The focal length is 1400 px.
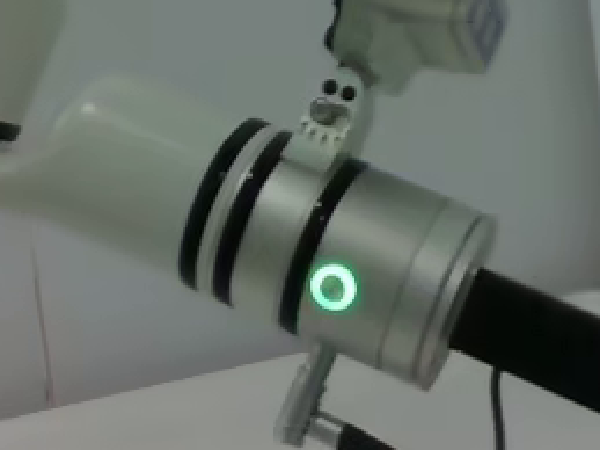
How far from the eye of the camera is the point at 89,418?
0.789 m

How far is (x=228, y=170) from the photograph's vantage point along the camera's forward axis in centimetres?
42.1

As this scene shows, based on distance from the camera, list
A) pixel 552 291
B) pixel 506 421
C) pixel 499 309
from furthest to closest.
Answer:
pixel 552 291 > pixel 506 421 > pixel 499 309

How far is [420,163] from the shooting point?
90.9cm

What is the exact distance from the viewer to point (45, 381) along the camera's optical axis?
82.8 centimetres

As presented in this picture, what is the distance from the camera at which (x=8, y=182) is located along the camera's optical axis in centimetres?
43.1

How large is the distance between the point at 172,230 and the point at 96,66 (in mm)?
403

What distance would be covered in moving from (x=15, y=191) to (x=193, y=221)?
57 mm

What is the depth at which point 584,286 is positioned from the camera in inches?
38.29

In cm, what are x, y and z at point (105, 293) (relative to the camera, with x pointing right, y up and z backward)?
(-11.4, -4.0, -83.6)

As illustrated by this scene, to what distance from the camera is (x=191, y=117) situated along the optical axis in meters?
0.433

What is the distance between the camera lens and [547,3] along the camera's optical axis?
0.921 m

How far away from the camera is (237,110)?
84.8cm

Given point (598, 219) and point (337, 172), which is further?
point (598, 219)

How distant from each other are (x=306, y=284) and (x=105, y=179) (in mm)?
69

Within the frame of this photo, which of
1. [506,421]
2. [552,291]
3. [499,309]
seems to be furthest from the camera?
[552,291]

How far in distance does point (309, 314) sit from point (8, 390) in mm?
440

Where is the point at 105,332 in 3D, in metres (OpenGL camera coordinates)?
(-0.115, -0.063, -0.840)

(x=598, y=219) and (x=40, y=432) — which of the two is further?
(x=598, y=219)

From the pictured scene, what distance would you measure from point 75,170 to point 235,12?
0.425 m

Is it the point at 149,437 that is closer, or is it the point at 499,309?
the point at 499,309

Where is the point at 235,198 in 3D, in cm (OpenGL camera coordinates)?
(-1.9, 0.8, -41.8)

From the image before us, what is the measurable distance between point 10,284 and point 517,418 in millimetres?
296
